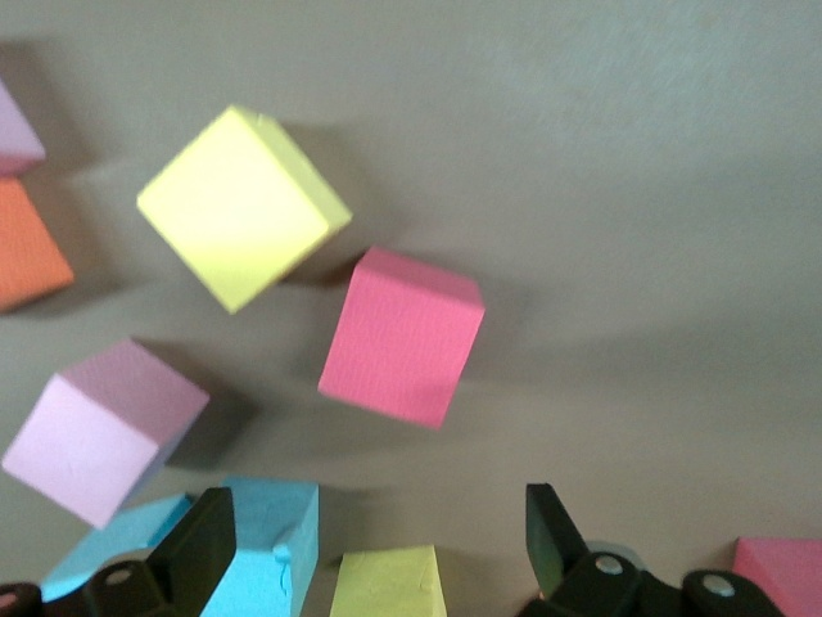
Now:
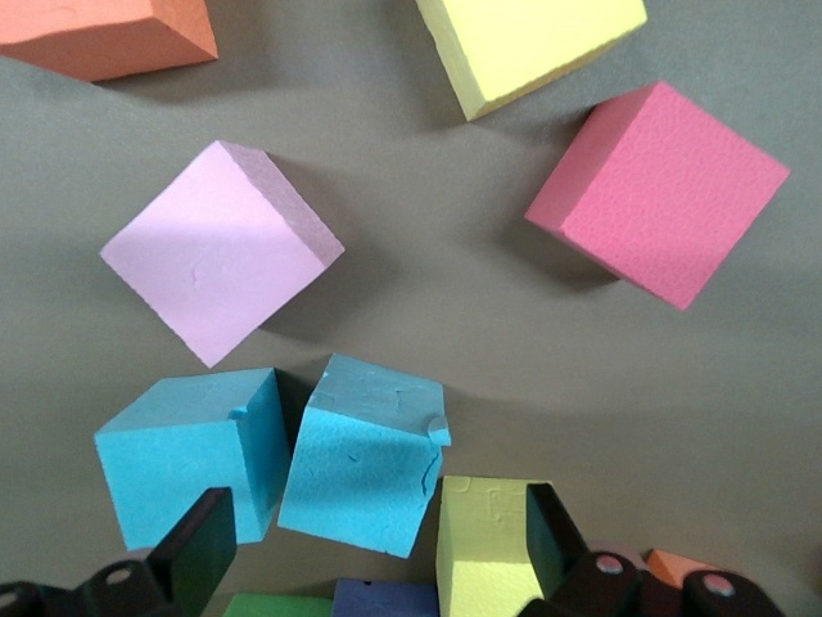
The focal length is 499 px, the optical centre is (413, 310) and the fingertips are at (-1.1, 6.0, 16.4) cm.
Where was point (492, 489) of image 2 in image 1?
[381, 561]
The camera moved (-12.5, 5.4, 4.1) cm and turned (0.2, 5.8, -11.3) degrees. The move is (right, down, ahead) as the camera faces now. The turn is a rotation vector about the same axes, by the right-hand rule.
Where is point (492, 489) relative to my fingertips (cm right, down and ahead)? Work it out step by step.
In image 1: (381, 561)
Lens distortion: small
Without the rotation = (381, 561) rotated by (-0.2, -5.8, 11.3) degrees = (280, 551)
Disparity in x = 280 - 492 = -212 px
Pixels from centre = 280 - 413 = -133 px
Depth = (focal length * move right - pixels from centre * move ahead) / disparity = (499 * (-12.5) - (-133) * 4.1) / (-212) = (-6237.5 - (-545.3)) / (-212) = -5692.2 / (-212) = 26.8 cm
Right of the camera = (x - centre x) * depth / focal length = (492 - 413) * 26.8 / 499 = 4.2 cm
Down from the camera = (y - centre y) * depth / focal length = (489 - 310) * 26.8 / 499 = 9.6 cm
From the fingertips = (right, down, depth) - fingertips = (4.2, 9.6, 26.8) - (-1.1, 6.0, 16.4) = (5.3, 3.6, 10.4) cm
Would closing now pinch that exact spot? no
